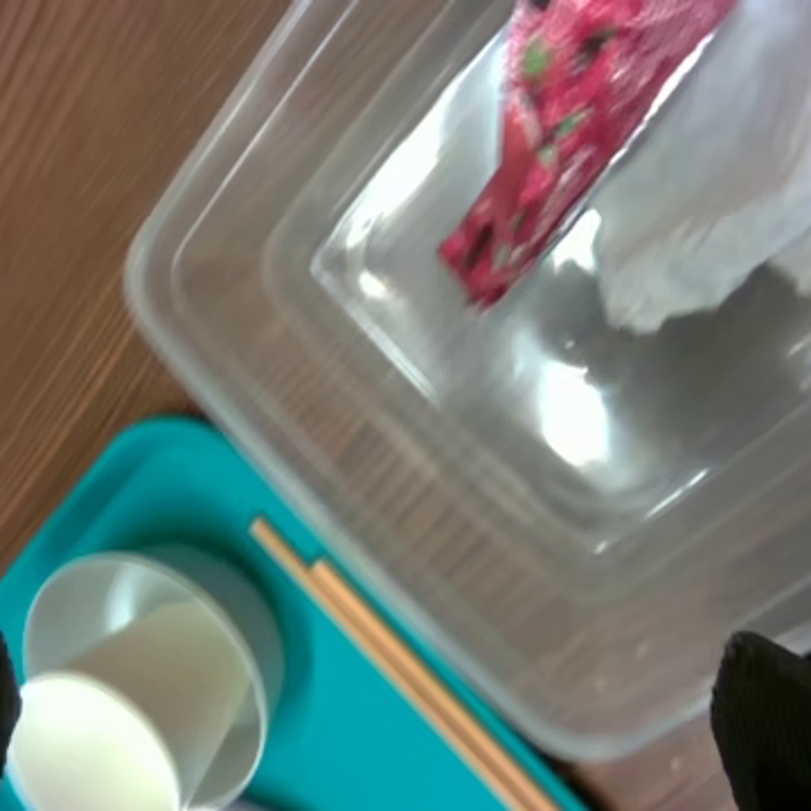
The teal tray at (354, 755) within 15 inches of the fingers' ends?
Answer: Yes.
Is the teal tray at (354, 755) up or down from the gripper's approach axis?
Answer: Down.
